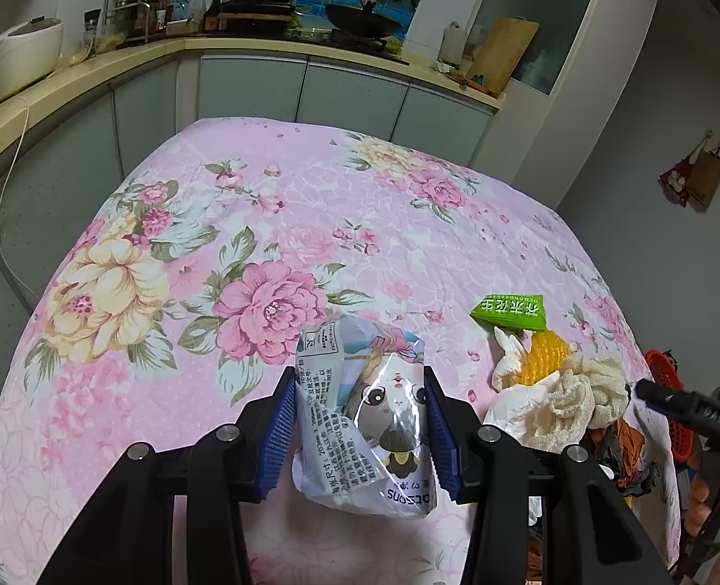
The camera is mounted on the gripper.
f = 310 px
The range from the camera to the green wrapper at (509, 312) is 21.9 centimetres.
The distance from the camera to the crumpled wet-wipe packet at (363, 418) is 9.3 centimetres.
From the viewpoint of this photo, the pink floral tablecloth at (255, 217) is 24.6 centimetres away.
